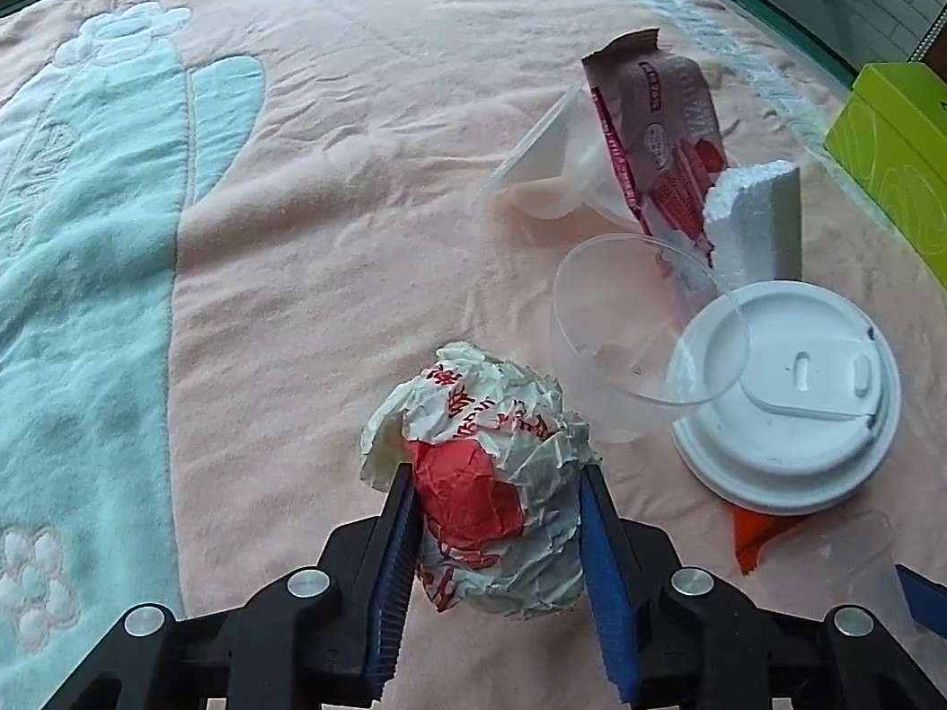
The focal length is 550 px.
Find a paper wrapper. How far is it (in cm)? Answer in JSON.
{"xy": [487, 434], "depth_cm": 10.7}
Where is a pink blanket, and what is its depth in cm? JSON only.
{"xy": [352, 81], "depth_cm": 27.5}
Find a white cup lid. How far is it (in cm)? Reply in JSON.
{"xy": [807, 421], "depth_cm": 16.5}
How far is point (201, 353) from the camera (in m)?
0.17
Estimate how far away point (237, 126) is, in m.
0.24
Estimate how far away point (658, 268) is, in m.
0.22
